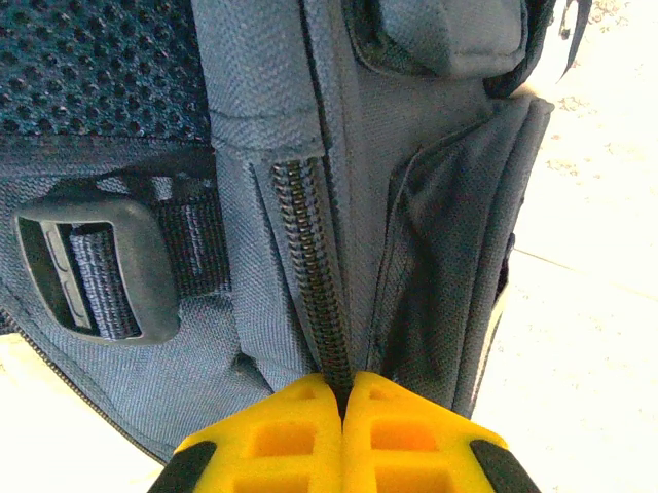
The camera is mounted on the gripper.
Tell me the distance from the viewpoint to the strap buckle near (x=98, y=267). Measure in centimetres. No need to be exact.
8
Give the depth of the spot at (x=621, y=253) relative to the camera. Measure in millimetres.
662
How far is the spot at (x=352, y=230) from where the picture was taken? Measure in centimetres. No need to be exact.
8
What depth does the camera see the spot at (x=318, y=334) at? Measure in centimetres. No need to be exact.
8
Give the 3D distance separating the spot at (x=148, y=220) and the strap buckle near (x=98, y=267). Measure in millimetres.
14
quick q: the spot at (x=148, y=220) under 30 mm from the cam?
No.
